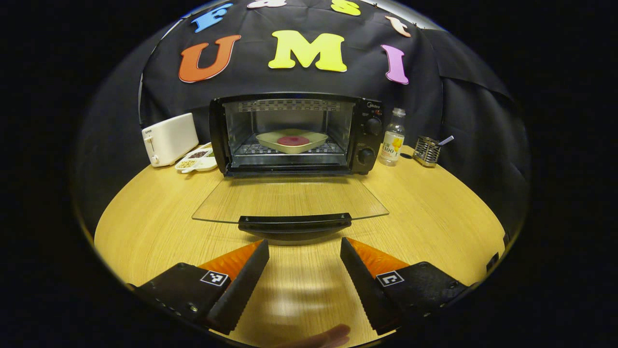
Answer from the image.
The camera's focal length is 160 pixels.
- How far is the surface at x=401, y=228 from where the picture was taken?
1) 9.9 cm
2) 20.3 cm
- 2) 20.3 cm
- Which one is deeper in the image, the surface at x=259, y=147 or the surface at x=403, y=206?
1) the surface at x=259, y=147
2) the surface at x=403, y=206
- 1) the surface at x=259, y=147
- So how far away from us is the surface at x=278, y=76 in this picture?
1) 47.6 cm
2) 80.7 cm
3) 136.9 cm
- 1) 47.6 cm
